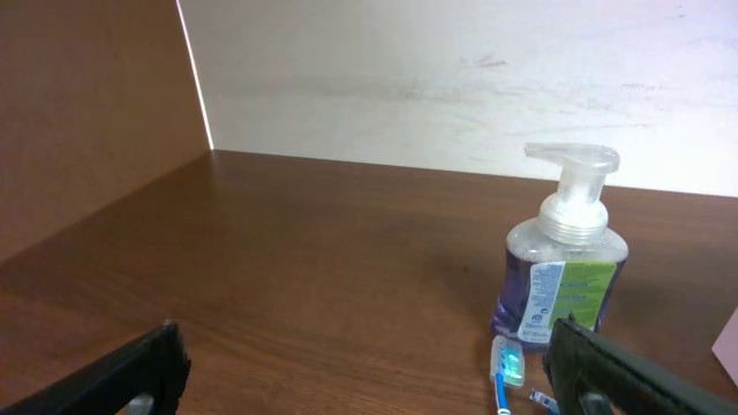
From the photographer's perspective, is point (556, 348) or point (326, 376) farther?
point (326, 376)

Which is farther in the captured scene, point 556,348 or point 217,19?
point 217,19

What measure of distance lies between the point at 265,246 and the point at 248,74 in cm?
37.3

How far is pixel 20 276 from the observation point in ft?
1.36

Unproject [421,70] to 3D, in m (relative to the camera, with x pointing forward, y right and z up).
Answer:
(0.573, 0.079, 0.211)

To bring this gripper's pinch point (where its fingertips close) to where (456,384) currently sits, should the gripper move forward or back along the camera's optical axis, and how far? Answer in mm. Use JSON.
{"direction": "forward", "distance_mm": 185}

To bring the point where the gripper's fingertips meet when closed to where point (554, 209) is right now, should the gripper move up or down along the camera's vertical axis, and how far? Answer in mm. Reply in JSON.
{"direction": "up", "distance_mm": 33}

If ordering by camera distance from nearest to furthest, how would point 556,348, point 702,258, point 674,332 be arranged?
point 556,348 → point 674,332 → point 702,258

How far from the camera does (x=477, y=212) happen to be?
505 mm

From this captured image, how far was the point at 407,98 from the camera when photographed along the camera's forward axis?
599 mm

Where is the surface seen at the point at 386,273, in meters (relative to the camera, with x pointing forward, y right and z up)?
(0.400, 0.018, -0.070)

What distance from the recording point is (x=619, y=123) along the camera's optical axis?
522 mm

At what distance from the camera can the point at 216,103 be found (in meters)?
0.72

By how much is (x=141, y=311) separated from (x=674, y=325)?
0.49 meters

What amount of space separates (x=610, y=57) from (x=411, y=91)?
0.27 metres

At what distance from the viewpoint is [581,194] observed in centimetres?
23.8

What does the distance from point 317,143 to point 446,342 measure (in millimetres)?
471

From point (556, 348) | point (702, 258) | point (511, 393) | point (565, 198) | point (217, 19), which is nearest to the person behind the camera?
point (556, 348)

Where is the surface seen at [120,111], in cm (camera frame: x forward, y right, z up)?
(57.4, -38.7, 15.1)

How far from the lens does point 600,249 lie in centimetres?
24.9

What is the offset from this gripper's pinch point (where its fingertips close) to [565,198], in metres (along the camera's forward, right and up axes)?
(0.150, 0.130, 0.040)

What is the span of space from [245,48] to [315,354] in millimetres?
553

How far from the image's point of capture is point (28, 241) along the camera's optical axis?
0.47m

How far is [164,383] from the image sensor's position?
0.279 ft

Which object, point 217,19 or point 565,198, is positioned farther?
point 217,19

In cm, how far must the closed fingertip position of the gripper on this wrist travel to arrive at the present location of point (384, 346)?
23.4

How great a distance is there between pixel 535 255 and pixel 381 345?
146 mm
